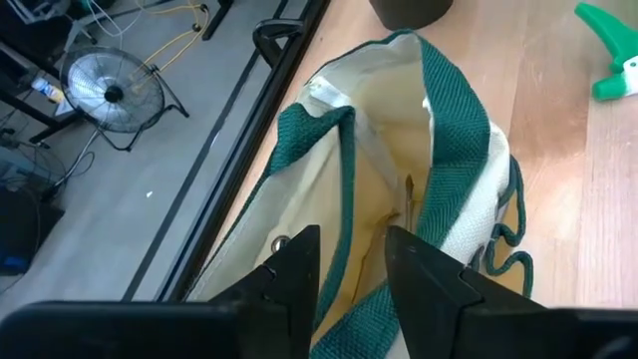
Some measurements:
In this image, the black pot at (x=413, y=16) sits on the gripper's right.
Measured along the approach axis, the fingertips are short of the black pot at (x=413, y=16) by 10.8 in.
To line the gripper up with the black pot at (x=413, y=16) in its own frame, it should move 3.3 in right and 4.1 in up.
